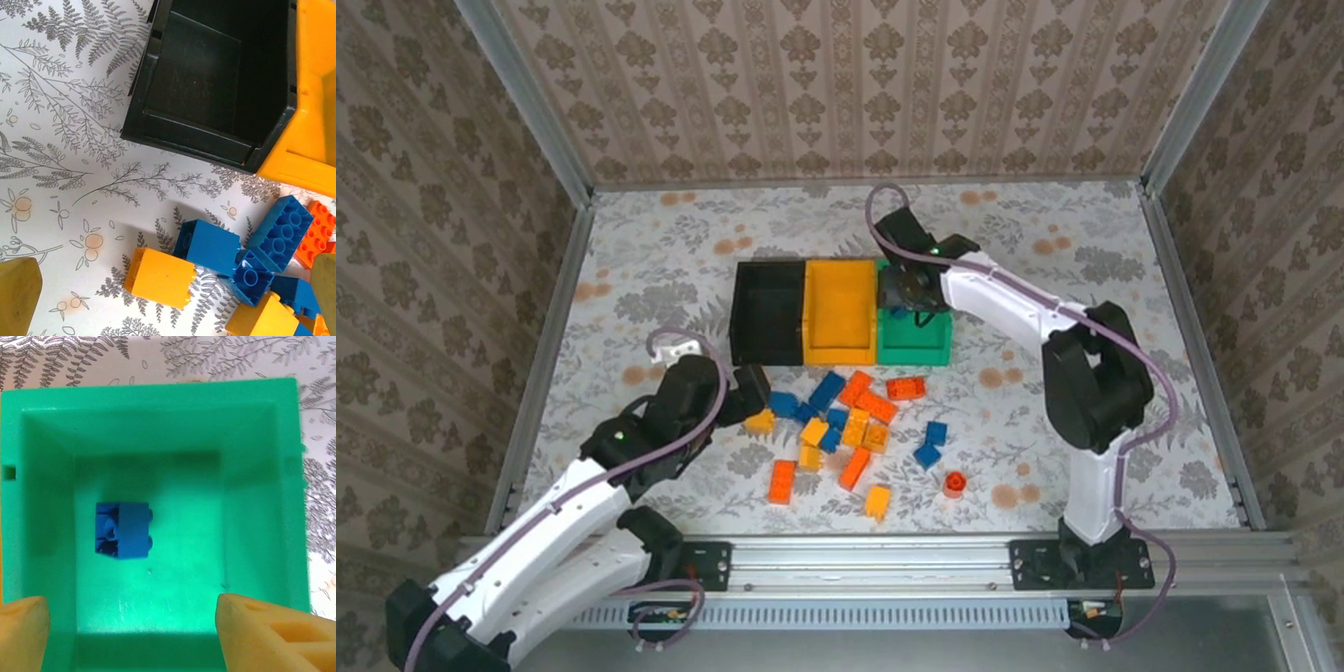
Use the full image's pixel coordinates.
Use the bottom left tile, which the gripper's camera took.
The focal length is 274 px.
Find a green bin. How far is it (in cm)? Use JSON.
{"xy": [184, 582], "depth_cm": 17.8}
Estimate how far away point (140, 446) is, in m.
0.165
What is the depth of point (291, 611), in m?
0.075
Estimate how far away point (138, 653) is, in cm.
17.8
